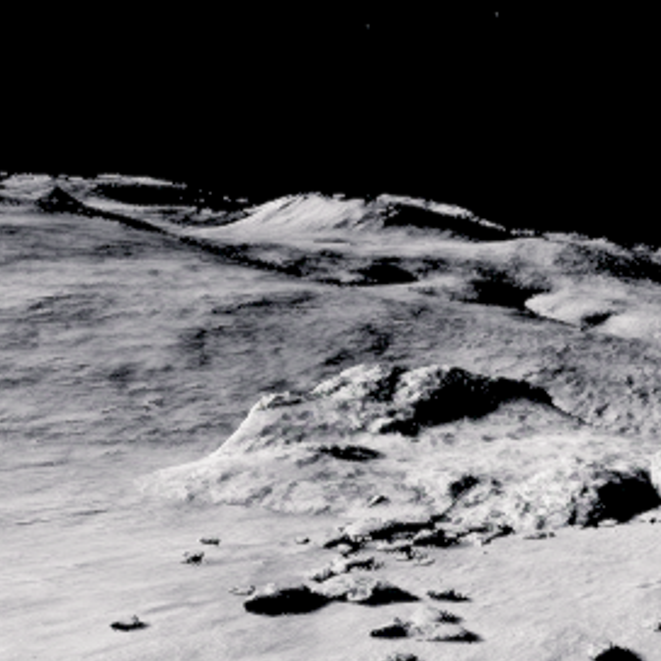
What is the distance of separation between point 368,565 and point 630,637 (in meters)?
7.77

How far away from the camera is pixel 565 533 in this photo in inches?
877

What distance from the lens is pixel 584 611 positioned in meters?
13.0

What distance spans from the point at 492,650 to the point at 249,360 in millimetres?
59043

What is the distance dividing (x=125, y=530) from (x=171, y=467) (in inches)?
488

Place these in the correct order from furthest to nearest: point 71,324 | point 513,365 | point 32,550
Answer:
point 71,324 → point 513,365 → point 32,550

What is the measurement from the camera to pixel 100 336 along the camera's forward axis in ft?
245

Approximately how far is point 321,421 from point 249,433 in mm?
3910

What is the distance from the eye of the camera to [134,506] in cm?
2796

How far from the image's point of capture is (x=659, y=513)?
22817mm

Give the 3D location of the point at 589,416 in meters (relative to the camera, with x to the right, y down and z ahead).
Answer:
(20.31, 6.92, 58.25)

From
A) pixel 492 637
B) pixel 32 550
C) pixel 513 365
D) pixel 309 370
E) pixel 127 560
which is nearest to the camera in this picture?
pixel 492 637

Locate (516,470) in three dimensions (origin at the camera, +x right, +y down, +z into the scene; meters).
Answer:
(7.99, 6.04, 32.10)

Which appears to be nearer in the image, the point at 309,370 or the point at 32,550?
the point at 32,550

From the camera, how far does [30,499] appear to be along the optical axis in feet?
94.0

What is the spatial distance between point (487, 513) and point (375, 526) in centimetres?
487

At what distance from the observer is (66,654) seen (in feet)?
41.2

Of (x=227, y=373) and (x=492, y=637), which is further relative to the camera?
(x=227, y=373)

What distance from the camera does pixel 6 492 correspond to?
29720 mm

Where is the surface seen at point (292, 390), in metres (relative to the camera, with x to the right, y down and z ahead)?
(-2.57, 4.88, 61.60)

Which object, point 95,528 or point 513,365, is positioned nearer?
point 95,528

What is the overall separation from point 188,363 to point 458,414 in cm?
2949

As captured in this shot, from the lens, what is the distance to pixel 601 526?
2338 centimetres
